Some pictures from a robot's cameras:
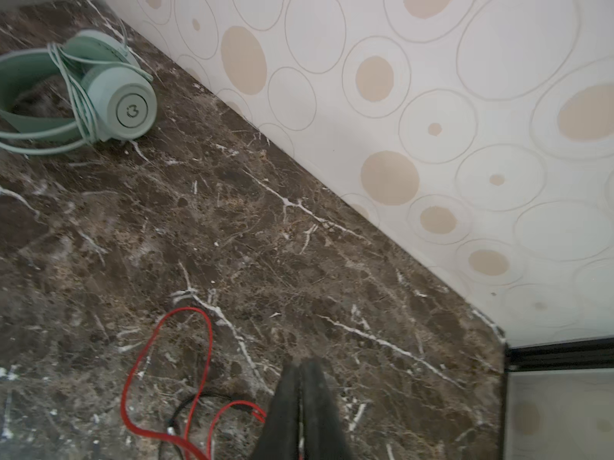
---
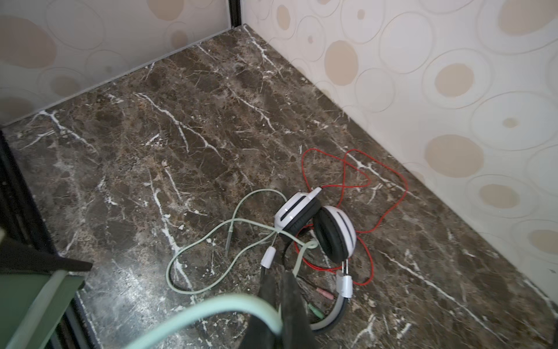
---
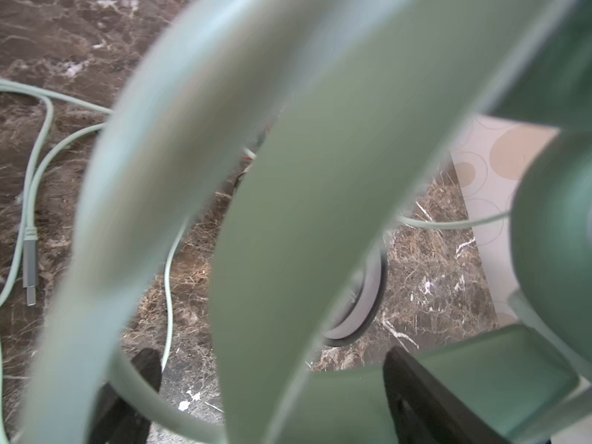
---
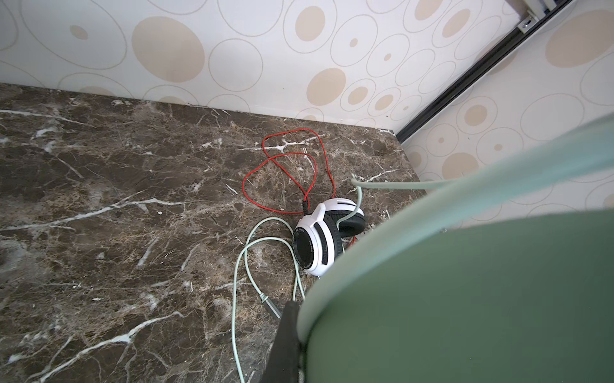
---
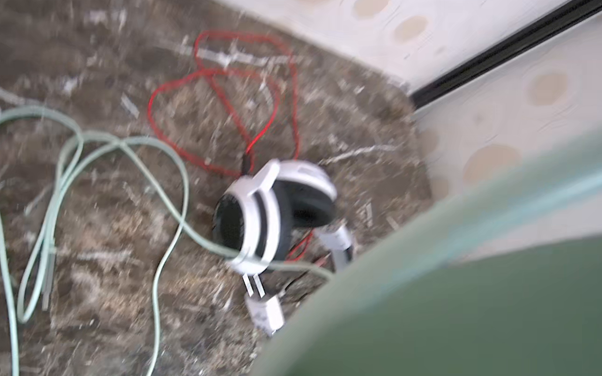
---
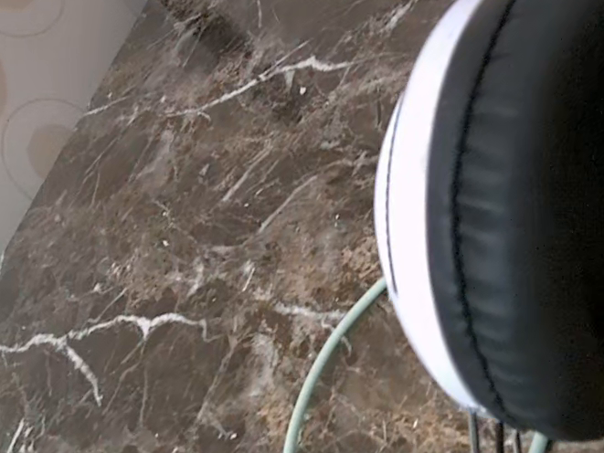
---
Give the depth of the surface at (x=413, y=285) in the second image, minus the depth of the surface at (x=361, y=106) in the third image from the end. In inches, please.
-9.1
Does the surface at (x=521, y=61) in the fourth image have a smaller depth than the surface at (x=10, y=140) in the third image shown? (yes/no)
No
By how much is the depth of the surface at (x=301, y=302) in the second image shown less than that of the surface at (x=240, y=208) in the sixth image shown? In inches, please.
11.4
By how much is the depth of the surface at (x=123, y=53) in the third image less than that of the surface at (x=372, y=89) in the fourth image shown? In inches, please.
13.6
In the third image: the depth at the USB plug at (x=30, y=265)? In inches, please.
6.9
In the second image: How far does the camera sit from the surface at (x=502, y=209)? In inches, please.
16.4
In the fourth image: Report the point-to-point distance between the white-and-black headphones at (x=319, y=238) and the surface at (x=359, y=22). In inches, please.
15.7
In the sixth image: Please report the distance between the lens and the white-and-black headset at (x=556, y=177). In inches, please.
4.0
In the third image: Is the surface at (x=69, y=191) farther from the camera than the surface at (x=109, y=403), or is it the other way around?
surface at (x=69, y=191)
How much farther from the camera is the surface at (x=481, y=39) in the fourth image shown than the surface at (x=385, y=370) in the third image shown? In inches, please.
18.0
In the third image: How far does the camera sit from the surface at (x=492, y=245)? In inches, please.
24.2
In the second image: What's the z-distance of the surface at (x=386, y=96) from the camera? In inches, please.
18.7
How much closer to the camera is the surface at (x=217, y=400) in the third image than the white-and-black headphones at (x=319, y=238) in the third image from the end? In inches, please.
4.4
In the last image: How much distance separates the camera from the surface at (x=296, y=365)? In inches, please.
10.3
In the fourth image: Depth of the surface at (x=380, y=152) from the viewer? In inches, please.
27.7
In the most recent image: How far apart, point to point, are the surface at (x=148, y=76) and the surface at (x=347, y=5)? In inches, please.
9.8
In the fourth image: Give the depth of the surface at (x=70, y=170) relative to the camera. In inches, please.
12.1
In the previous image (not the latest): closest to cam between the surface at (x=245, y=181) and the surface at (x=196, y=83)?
surface at (x=245, y=181)
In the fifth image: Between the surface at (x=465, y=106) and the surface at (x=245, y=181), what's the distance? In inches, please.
25.4
